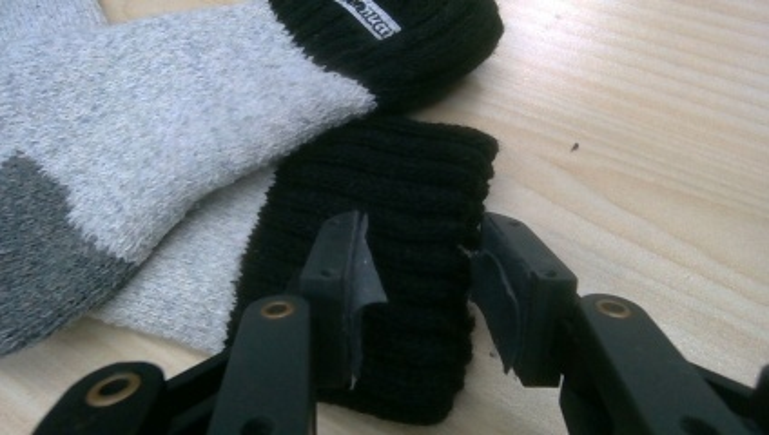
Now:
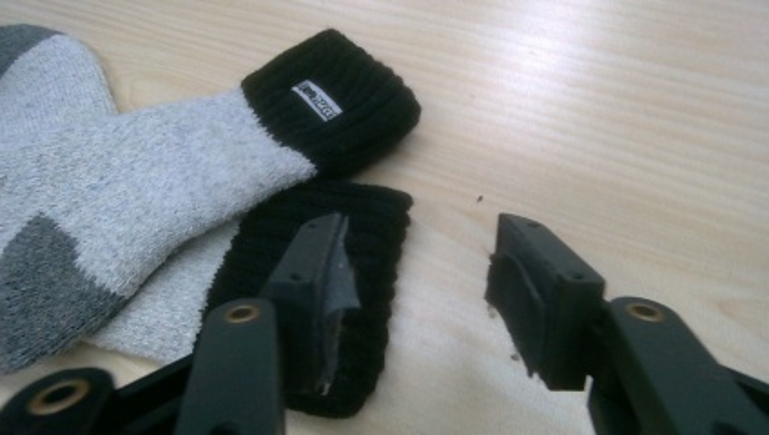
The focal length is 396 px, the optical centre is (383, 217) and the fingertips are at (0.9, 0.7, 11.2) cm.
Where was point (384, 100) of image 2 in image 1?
[461, 11]
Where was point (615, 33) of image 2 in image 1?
out of view
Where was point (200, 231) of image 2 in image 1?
[228, 179]
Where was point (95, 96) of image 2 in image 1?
[79, 5]
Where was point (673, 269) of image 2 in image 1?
out of view
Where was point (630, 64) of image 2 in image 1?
out of view
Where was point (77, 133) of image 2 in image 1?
[57, 47]
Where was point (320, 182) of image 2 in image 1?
[380, 119]
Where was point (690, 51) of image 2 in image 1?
out of view
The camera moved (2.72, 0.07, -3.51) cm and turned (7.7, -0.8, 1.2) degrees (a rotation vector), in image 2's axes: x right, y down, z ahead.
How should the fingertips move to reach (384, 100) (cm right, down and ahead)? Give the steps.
Match in image 1: (461, 11)
Lens distortion: small
Corrected for the turn = (461, 11) rotated by (-7.7, 0.8, -1.2) degrees = (459, 73)
Disparity in x = 459 − 384 = 75 px
Pixels from centre = 459 − 383 = 76 px
Depth = (focal length × move right − pixels from centre × move ahead) ÷ disparity = (396 × 2.72 − 76 × (-3.51)) ÷ 75 = (1077.12 − (-266.76)) ÷ 75 = 1343.88 ÷ 75 = 17.9 cm
Right of the camera = (x − centre x) × depth ÷ focal length = (384 − 383) × 17.9 ÷ 396 = 0.0 cm
Down from the camera = (y − centre y) × depth ÷ focal length = (100 − 217) × 17.9 ÷ 396 = -5.3 cm
From the fingertips = (right, down, depth) − fingertips = (0.0, -5.3, 17.9) − (0.9, 0.7, 11.2) = (-0.9, -6.0, 6.7) cm
Would the fingertips close on that exact spot? no
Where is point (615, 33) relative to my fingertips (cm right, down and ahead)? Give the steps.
Match in image 1: out of view, so can't triangulate
Estimated depth ≈ 22.8 cm
Right of the camera ≈ 13.5 cm
Down from the camera ≈ -10.7 cm
From the fingertips = (right, down, depth) − fingertips = (13.5, -10.7, 22.8) − (0.9, 0.7, 11.2) = (12.6, -11.4, 11.6) cm
Would the fingertips close on that exact spot? no
